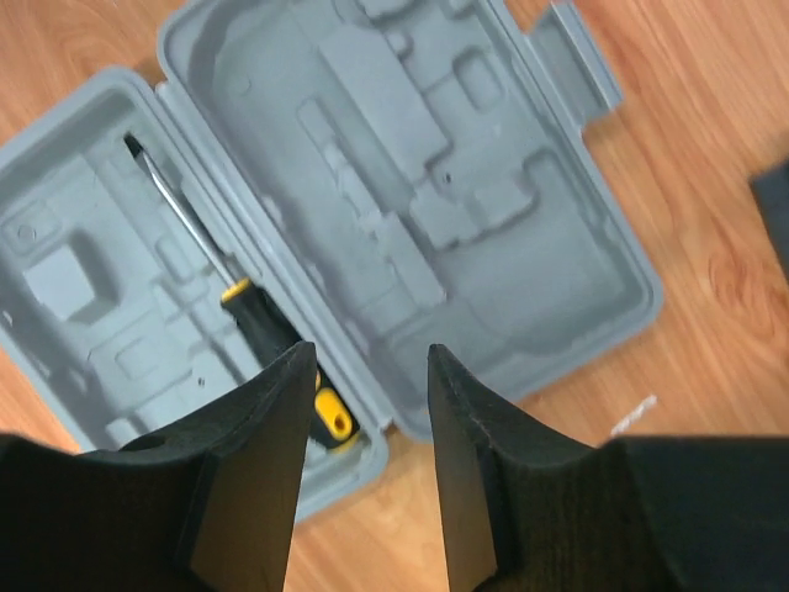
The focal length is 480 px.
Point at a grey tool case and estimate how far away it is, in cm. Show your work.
Pixel: (382, 157)
Edges: (31, 379), (605, 63)
Size in the image = sqrt((605 - 31)^2 + (379 - 63)^2) = 655 px
True size: about 26.0 cm
Distance from the camera = focal length * true size / size in the image = 480 * 26.0 / 655 = 19.1 cm
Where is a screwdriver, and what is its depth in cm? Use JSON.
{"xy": [266, 332], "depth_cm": 19.7}
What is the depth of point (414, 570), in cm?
24.0
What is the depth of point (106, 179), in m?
0.21
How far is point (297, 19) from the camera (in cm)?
19.5
